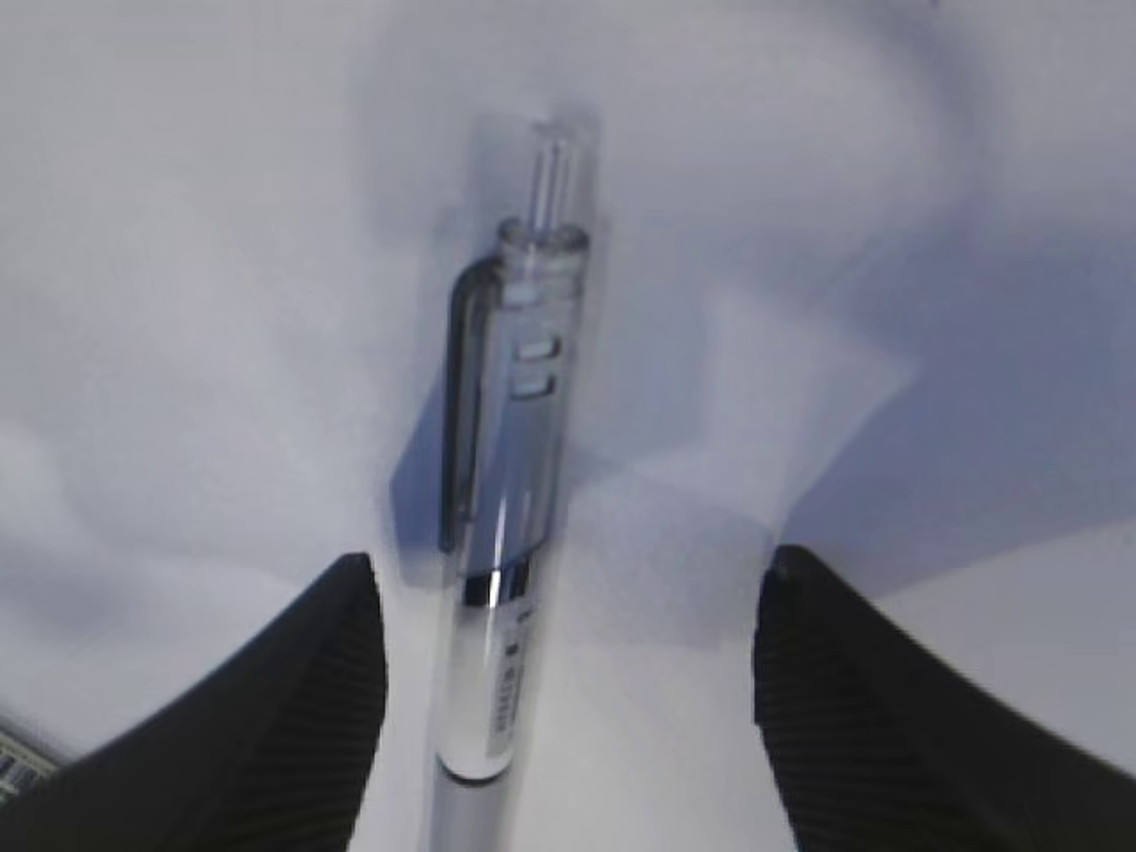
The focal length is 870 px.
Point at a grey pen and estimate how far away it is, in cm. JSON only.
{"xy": [515, 306], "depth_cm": 10.1}
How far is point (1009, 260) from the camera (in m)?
0.100
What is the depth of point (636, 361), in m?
0.111
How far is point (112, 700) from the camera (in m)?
0.149
